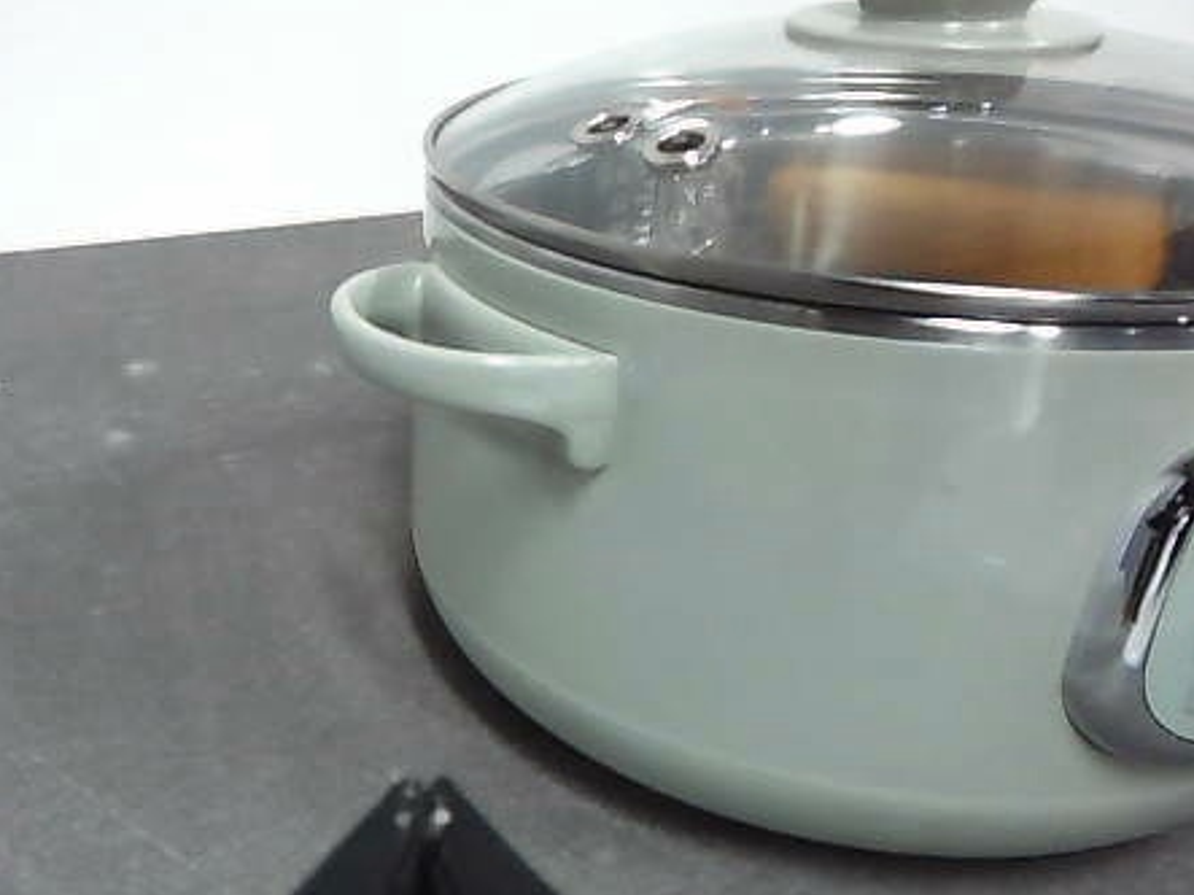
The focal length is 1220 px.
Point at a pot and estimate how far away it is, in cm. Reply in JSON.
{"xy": [823, 341], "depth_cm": 21.4}
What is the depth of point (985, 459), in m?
0.214
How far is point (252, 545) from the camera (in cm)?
41.9
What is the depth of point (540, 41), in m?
0.748
